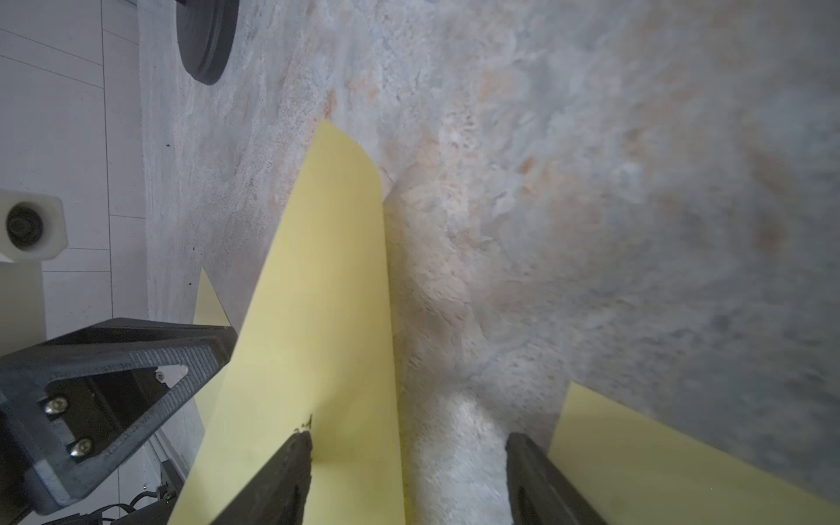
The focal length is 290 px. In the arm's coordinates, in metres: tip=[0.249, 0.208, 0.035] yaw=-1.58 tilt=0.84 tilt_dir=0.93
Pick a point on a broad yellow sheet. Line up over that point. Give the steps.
Broad yellow sheet: at (649, 476)
Spot straight below the gripper: (454, 417)
Error right in the image ≈ 0.059 m
Error up in the image ≈ 0.004 m
Image right, in the arm's axes = (cos(yaw), sin(yaw)) = (cos(-1.58), sin(-1.58)) = (-0.009, -1.000)
Image up, in the arm's axes = (-sin(yaw), cos(yaw)) = (1.000, -0.009)
Move = error right × image right + error up × image up = 0.059 × (-0.009, -1.000) + 0.004 × (1.000, -0.009) = (0.003, -0.059) m
Goal = tip + move = (0.249, 0.208) + (0.003, -0.059) = (0.252, 0.149) m
Distance to move = √(0.003² + (-0.059)²) = 0.059 m
Lined up already (within 0.02 m)? 0.059 ≥ 0.02, so no
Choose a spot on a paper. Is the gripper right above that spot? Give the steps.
Paper: at (208, 305)
Spot straight below the gripper: (454, 417)
Error right in the image ≈ -0.298 m
Error up in the image ≈ 0.020 m
Image right, in the arm's axes = (cos(yaw), sin(yaw)) = (cos(-1.58), sin(-1.58)) = (-0.009, -1.000)
Image up, in the arm's axes = (-sin(yaw), cos(yaw)) = (1.000, -0.009)
Move = error right × image right + error up × image up = -0.298 × (-0.009, -1.000) + 0.020 × (1.000, -0.009) = (0.023, 0.298) m
Goal = tip + move = (0.249, 0.208) + (0.023, 0.298) = (0.272, 0.506) m
Distance to move = √(0.023² + 0.298²) = 0.299 m
Lined up (within 0.02 m)? 0.299 ≥ 0.02, so no
